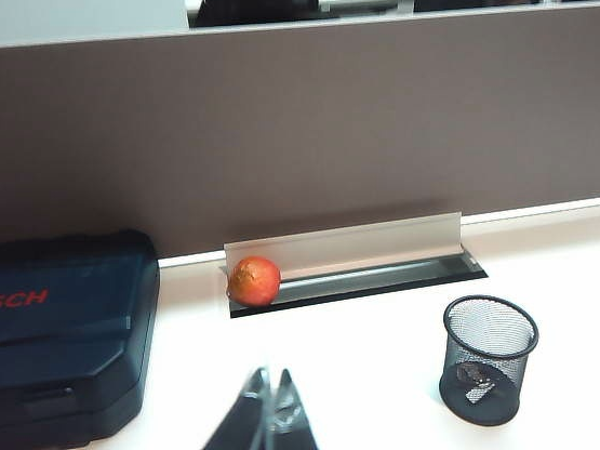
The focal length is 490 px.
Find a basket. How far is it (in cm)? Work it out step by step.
Position in the image: (489, 358)
Endpoints: (464, 420), (499, 298)
Apparent size = √((499 − 464)² + (420 − 298)²) = 127 px
Real size ≈ 13.0 cm
Depth = focal length × real size ÷ apparent size = 490 × 13.0 ÷ 127 = 50.2 cm
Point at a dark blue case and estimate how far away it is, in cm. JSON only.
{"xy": [55, 336], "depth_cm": 50.8}
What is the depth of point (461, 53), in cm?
67.3
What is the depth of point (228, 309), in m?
0.67
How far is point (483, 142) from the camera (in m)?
0.75
